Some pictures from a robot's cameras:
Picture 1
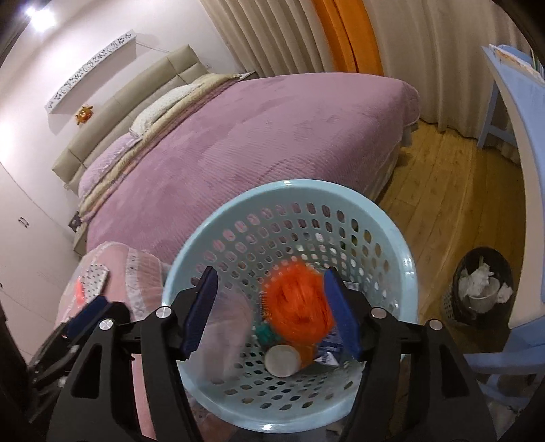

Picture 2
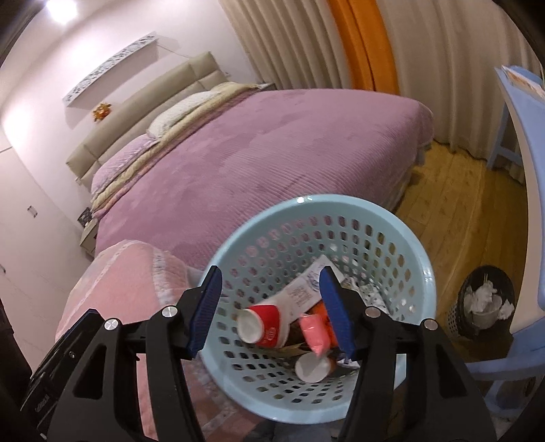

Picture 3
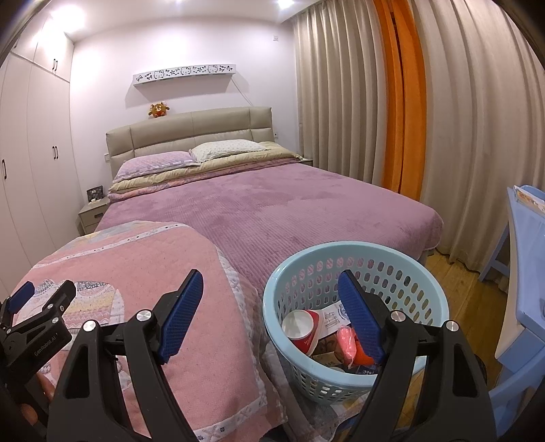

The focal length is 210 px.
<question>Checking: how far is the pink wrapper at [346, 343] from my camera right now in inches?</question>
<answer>10.2 inches</answer>
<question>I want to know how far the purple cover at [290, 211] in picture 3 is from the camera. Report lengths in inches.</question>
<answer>35.9 inches</answer>
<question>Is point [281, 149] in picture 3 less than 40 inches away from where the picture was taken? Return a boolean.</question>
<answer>false</answer>
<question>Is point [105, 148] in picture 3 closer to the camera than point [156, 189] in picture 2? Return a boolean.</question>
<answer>false</answer>
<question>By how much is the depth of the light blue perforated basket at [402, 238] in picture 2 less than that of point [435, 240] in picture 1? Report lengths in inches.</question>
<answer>20.0 inches</answer>
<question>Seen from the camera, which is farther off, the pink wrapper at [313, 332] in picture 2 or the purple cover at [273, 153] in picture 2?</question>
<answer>the purple cover</answer>
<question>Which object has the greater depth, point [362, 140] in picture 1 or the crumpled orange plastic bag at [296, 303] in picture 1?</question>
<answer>point [362, 140] in picture 1</answer>
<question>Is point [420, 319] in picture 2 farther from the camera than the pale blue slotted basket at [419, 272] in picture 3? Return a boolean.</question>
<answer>false</answer>
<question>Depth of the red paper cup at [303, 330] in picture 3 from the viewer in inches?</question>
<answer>10.4 inches</answer>
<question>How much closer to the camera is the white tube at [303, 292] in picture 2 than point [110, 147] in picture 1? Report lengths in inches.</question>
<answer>37.2 inches</answer>
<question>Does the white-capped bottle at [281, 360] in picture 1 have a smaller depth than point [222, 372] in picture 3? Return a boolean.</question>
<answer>false</answer>
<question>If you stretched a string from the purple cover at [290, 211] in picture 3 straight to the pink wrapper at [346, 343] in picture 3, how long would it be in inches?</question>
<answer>27.3 inches</answer>
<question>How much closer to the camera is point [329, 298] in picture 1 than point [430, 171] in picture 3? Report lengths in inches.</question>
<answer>45.2 inches</answer>
